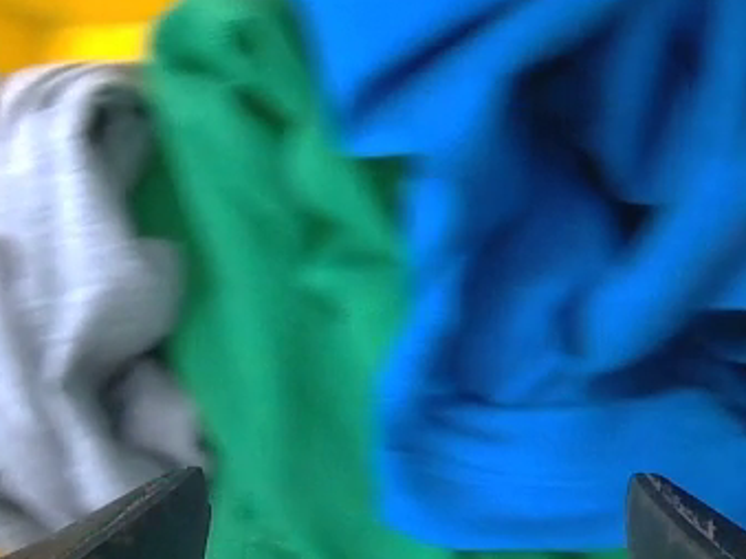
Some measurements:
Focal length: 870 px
Left/right direction to push the blue garment @ [612, 93] to the green garment @ [280, 223]: left.
Looking at the image, the blue garment @ [612, 93] is positioned relative to the green garment @ [280, 223] in this vertical direction: up.
